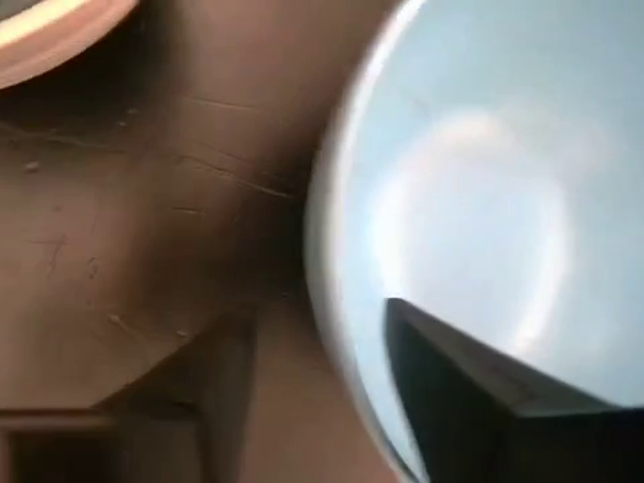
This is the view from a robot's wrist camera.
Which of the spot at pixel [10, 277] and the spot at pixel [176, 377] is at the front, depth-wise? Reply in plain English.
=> Weighing the spot at pixel [10, 277] against the spot at pixel [176, 377] for camera distance, the nearer is the spot at pixel [176, 377].
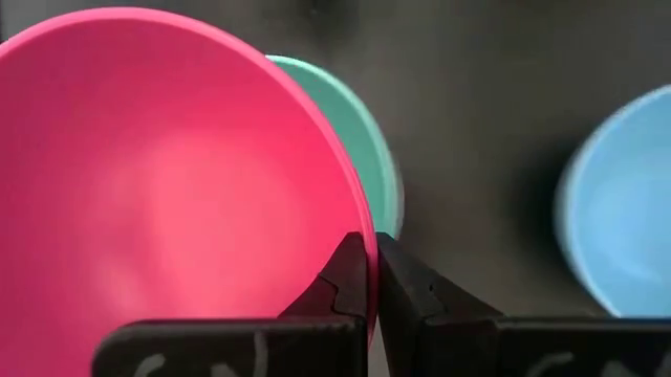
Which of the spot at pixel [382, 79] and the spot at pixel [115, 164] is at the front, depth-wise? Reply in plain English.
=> Weighing the spot at pixel [382, 79] against the spot at pixel [115, 164] for camera distance, the nearer is the spot at pixel [115, 164].
